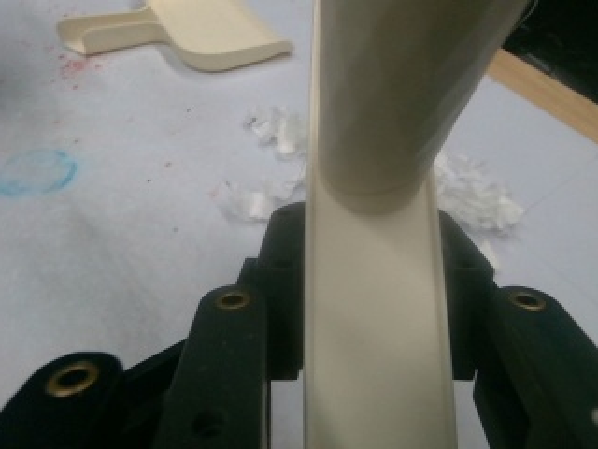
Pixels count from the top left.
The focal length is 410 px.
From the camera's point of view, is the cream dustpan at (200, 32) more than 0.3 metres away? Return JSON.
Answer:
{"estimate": true}
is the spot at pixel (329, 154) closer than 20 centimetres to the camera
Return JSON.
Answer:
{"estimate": true}
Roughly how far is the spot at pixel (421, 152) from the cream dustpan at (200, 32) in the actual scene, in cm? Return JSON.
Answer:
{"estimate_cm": 39.5}
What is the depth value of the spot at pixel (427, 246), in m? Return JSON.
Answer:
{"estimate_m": 0.082}
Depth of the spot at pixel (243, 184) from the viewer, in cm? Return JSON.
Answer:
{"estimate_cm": 28.9}
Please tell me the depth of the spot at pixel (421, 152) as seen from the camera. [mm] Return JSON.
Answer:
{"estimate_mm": 76}
